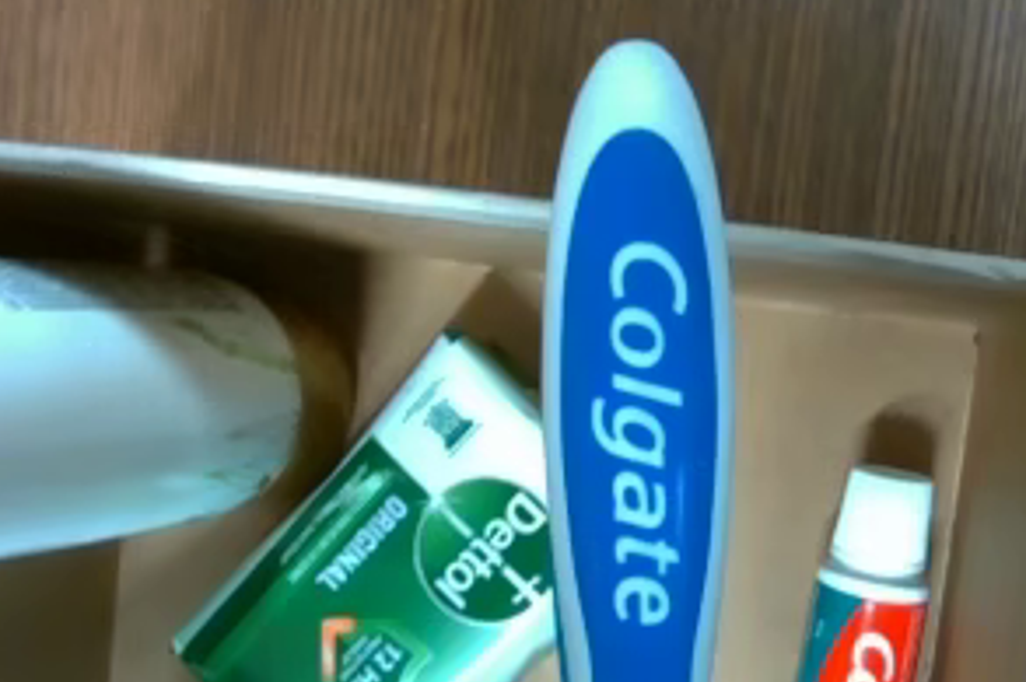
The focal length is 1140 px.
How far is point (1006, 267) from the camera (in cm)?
12.3
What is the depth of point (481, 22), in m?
0.24
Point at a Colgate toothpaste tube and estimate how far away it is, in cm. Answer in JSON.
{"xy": [866, 631], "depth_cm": 21.2}
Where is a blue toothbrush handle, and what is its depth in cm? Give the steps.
Location: (639, 253)
Edges: (555, 538), (723, 538)
Size in pixels = 723 - 555 = 168 px
Real size ≈ 1.2 cm
Distance = focal length * real size / size in pixels = 1140 * 1.2 / 168 = 8.1 cm
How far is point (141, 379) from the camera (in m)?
0.16
